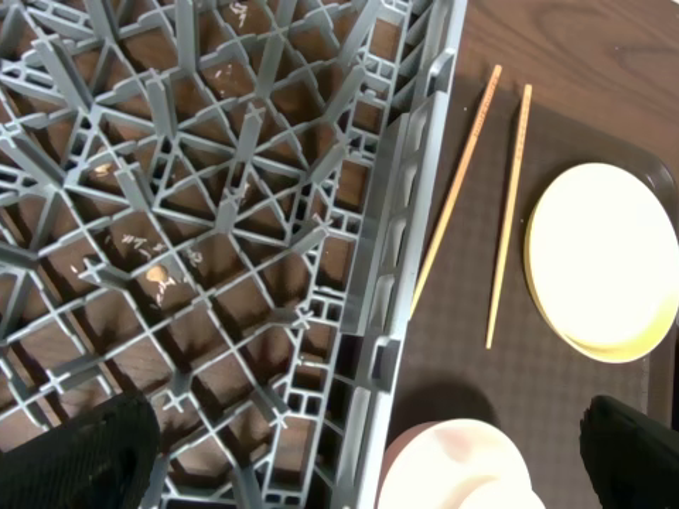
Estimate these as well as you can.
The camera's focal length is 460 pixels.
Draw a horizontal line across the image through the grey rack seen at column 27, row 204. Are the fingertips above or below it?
Below
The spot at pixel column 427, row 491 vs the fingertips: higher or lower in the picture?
Lower
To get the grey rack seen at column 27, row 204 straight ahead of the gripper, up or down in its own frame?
Down
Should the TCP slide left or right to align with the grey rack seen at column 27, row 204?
Left
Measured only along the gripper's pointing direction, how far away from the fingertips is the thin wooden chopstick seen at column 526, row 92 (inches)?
14.6 in
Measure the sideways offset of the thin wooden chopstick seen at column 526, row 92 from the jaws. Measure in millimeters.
145 mm right
